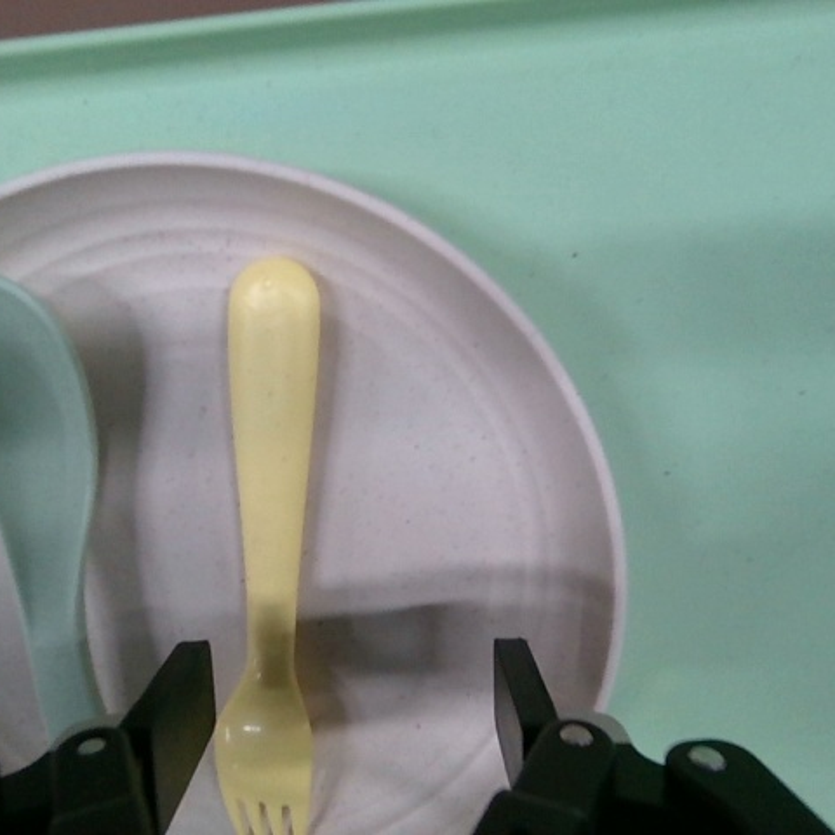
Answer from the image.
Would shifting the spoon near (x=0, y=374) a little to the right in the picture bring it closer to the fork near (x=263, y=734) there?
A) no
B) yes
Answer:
B
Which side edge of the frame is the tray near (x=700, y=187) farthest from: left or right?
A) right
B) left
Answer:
B
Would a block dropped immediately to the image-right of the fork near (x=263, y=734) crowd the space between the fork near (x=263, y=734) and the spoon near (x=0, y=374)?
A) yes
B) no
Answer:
B
